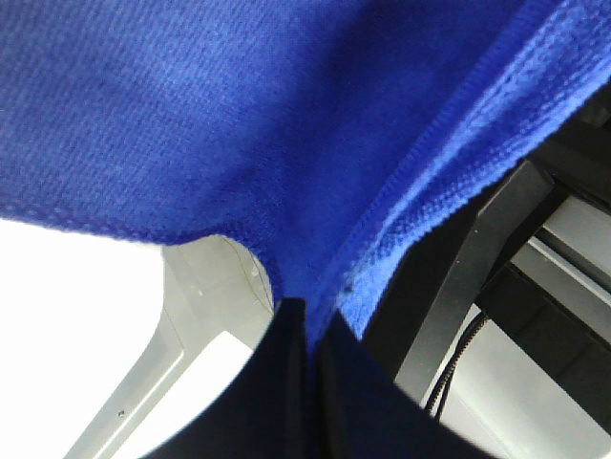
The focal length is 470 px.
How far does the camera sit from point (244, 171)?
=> 12.4 centimeters
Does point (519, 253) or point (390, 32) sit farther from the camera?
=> Point (519, 253)
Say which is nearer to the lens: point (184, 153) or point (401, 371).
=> Point (184, 153)
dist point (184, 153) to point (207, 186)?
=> 1.4 centimeters
